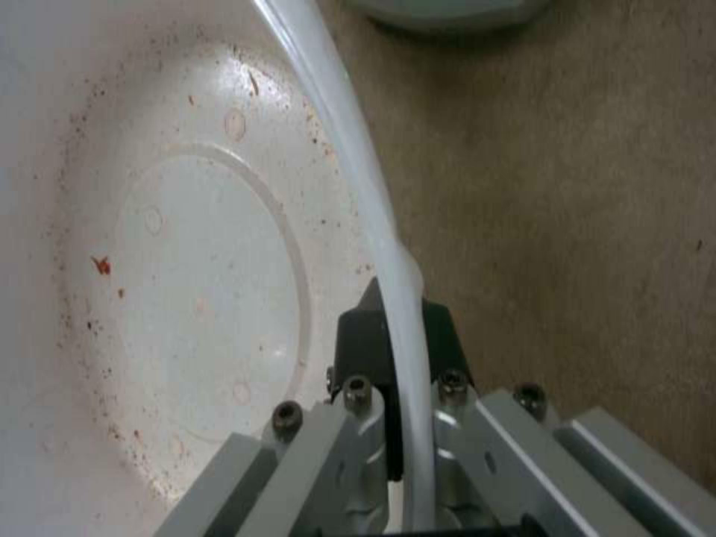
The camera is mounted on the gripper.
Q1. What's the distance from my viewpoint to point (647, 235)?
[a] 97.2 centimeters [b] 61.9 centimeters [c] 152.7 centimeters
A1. b

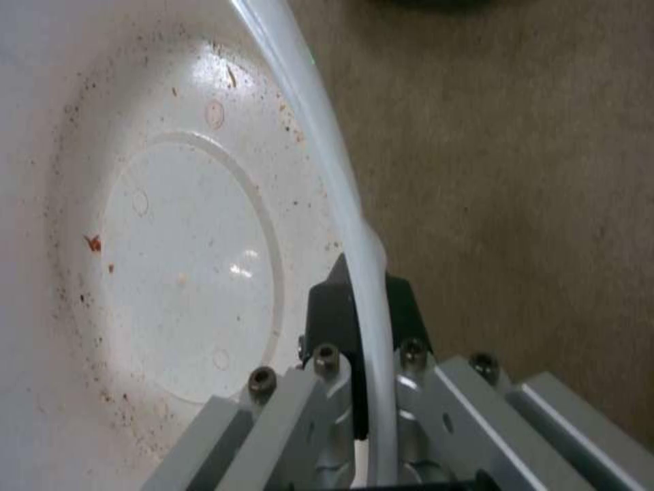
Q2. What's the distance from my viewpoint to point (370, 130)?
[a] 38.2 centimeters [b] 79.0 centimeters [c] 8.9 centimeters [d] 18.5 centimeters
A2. b

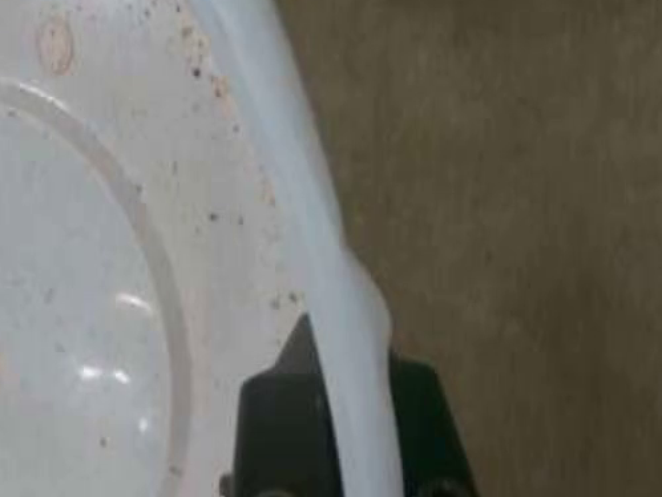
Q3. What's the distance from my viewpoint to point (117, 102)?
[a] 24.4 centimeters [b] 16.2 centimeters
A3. b

